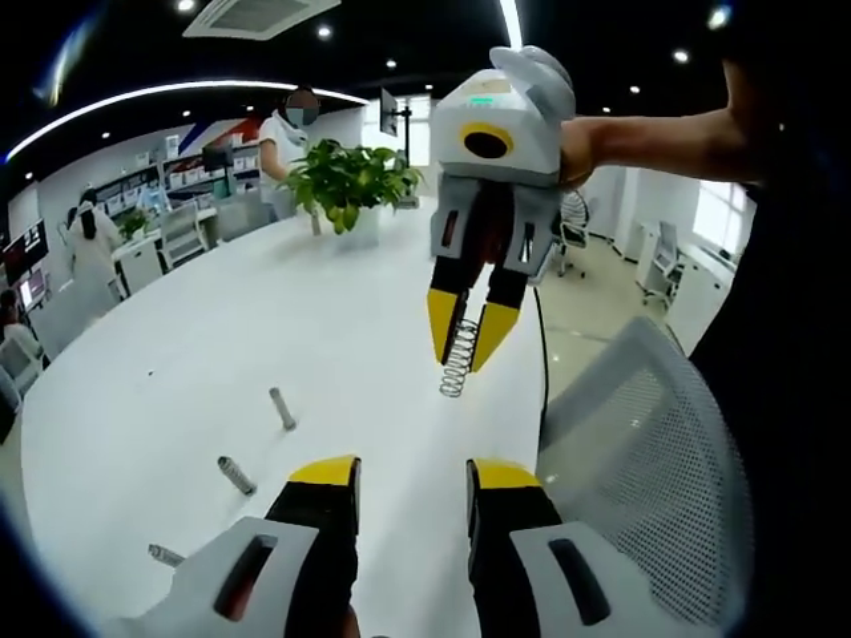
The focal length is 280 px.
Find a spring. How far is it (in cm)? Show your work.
Location: (459, 362)
Endpoints: (448, 397), (471, 322)
Span in pixels = √((471 - 448)² + (397 - 322)²) = 78 px
True span ≈ 5.2 cm
Depth = focal length × true span / span in pixels = 280 × 5.2 / 78 = 18.7 cm
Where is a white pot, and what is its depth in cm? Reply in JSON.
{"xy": [362, 238], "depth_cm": 78.7}
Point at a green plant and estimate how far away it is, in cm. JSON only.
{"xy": [341, 180], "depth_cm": 63.3}
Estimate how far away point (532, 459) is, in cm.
25.6
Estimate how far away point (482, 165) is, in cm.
14.2
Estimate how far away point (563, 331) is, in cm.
188.2
